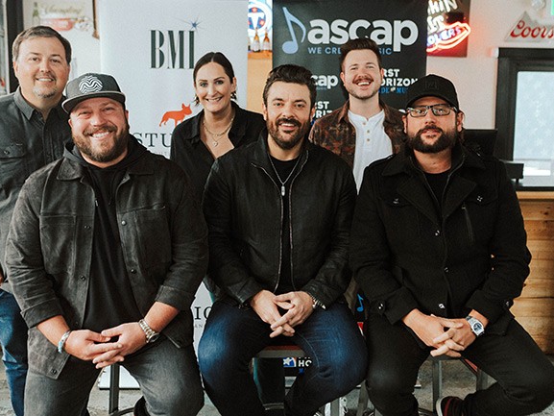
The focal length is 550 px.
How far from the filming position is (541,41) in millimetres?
5562

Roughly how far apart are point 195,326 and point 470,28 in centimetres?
432

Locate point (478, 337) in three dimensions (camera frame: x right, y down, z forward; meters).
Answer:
(0.70, 0.45, 1.92)

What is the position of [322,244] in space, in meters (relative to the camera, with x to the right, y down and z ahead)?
(0.17, 0.14, 2.06)

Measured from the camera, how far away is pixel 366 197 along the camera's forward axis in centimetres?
205

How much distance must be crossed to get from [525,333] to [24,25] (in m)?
4.91

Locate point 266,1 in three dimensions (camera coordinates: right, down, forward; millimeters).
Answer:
(-99, -1924, 5120)

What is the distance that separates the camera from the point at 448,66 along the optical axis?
559cm

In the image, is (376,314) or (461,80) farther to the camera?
(461,80)

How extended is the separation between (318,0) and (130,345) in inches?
86.2

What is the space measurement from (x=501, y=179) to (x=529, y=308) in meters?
1.53

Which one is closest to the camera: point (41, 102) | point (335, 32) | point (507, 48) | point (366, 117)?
point (41, 102)

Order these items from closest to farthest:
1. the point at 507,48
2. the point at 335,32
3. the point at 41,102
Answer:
the point at 41,102, the point at 335,32, the point at 507,48

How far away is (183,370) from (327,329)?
0.51 meters

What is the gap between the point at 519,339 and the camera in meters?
1.91

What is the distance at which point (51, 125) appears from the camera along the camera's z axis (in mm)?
2000

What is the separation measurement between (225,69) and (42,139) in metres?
0.84

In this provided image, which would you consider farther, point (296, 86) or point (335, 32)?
point (335, 32)

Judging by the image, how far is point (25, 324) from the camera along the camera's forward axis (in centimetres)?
207

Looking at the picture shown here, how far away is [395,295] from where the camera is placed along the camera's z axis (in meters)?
1.94

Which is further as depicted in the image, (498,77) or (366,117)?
(498,77)

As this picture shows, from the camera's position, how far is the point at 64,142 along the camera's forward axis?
2.00 m

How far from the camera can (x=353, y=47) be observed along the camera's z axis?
8.28 ft
